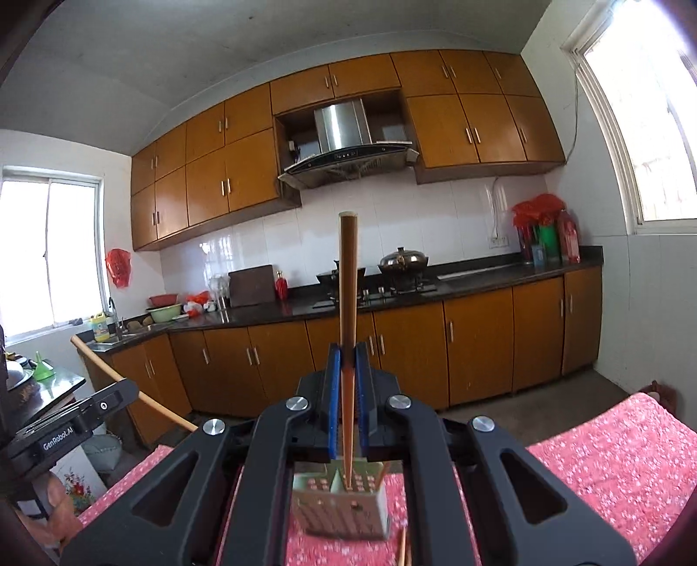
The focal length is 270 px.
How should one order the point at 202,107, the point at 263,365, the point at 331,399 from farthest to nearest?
the point at 202,107 → the point at 263,365 → the point at 331,399

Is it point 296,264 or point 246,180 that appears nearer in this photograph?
point 246,180

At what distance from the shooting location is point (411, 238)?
1885mm

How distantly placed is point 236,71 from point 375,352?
241.8 centimetres

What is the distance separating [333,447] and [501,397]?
177.7 centimetres

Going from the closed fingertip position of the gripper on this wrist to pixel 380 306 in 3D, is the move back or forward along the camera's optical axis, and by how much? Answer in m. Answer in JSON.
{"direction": "forward", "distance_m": 1.262}

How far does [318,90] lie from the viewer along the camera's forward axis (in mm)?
1494

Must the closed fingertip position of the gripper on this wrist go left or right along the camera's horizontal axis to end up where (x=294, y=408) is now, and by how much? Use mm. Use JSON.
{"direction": "left", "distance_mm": 17}

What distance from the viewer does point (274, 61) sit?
157.4 centimetres

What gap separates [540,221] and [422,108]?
43.49 inches

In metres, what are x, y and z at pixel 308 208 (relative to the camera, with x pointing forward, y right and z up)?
(1.982, -0.303, 0.567)

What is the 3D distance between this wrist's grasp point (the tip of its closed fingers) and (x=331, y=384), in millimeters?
41

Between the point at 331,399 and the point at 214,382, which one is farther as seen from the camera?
the point at 214,382

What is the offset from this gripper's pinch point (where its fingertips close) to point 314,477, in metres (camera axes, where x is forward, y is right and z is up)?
(0.165, -0.047, -0.228)

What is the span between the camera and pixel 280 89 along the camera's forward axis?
1528 mm

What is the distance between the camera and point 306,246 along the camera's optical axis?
2013mm

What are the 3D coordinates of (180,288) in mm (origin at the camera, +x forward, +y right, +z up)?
(2274, -1640, -46)

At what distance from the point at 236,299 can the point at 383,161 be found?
152.8 centimetres

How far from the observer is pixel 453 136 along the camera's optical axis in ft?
4.62

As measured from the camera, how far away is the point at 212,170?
167.7cm

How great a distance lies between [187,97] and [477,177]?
2583 millimetres

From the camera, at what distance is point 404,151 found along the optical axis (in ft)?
4.76

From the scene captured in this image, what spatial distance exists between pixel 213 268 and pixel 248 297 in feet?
1.59

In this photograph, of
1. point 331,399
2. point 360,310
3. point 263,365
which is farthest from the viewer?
point 263,365

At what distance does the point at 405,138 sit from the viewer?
1.80 m

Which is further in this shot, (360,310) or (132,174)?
(132,174)

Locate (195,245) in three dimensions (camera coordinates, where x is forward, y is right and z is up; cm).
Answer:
(220.1, -141.8, 35.3)
